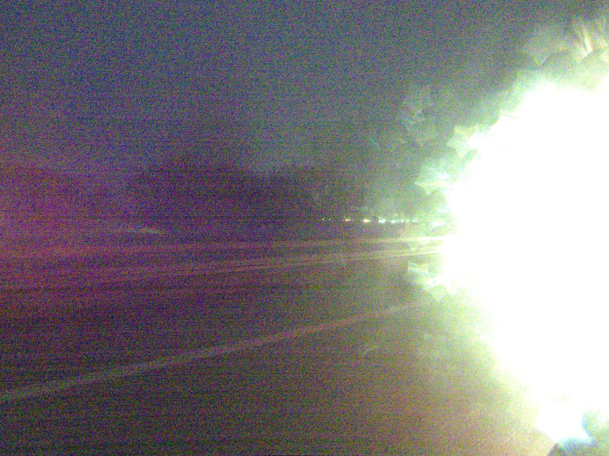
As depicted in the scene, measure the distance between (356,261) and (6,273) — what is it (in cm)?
967

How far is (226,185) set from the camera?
45.6ft

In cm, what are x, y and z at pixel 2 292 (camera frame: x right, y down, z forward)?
(-546, 112, 666)

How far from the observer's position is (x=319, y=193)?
2267cm

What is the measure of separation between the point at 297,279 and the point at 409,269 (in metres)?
5.53

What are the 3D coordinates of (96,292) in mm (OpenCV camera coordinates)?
(-4139, 1243, 7419)

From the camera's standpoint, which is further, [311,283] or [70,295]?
[311,283]

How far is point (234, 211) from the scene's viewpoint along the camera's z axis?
13.4 meters

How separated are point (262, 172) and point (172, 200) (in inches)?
127

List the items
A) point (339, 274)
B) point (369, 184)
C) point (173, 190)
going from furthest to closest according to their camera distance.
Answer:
point (369, 184)
point (173, 190)
point (339, 274)

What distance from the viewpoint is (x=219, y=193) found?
12.7 metres

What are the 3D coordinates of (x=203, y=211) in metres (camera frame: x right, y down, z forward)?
(-3.14, -0.51, 11.66)

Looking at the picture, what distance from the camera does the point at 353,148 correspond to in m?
20.3

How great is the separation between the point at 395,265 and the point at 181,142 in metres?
8.47

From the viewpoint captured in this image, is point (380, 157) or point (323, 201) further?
point (323, 201)

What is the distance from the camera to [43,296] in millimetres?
6999

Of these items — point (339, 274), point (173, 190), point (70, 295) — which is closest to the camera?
point (70, 295)

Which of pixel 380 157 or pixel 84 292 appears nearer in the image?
pixel 84 292

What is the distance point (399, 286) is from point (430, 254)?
7.39 metres

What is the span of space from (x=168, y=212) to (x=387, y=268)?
26.6ft

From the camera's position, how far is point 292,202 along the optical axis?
70.8ft

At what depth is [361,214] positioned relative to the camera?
20.3 metres

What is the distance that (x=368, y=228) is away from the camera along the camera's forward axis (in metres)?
20.3
